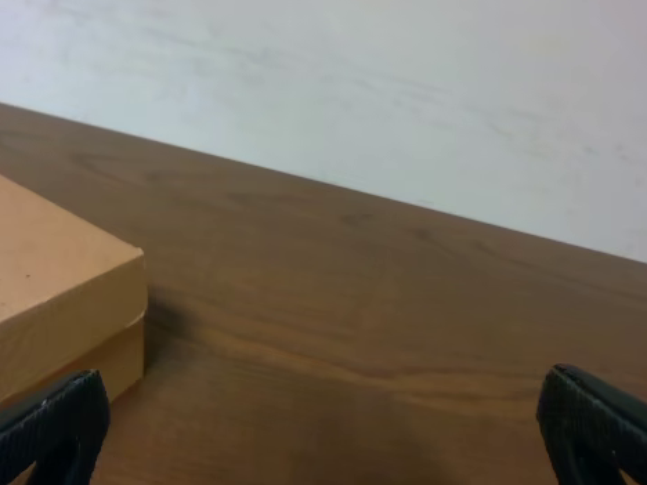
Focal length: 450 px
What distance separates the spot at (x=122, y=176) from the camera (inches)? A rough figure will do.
Somewhere near 20 inches.
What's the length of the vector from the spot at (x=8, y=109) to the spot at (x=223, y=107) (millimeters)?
296 millimeters or so.
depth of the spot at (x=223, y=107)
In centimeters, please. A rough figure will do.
That's 59 centimeters.
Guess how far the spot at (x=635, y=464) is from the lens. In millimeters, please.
Somewhere near 66 millimeters.
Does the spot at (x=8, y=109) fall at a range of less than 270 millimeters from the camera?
No
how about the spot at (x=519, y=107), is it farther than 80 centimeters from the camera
No
